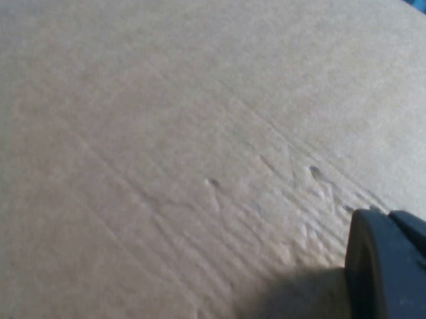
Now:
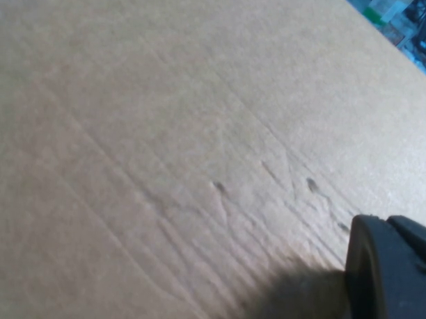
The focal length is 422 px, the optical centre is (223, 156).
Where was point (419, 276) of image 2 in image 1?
on the gripper
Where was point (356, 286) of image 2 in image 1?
on the gripper
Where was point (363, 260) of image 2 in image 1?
on the gripper
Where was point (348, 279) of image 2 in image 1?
on the gripper
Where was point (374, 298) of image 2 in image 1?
on the gripper
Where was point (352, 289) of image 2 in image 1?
on the gripper
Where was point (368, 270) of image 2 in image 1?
on the gripper
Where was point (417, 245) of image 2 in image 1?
on the gripper
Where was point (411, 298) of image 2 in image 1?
on the gripper
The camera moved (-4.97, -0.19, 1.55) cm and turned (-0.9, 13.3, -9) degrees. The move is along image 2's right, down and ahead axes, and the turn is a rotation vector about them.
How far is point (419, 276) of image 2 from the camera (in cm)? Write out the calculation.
Match in image 1: it moves with the camera, so can't triangulate
Depth by eye ~ 8.4 cm
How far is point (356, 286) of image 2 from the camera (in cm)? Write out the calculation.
Match in image 1: it moves with the camera, so can't triangulate
Depth by eye ~ 10.8 cm
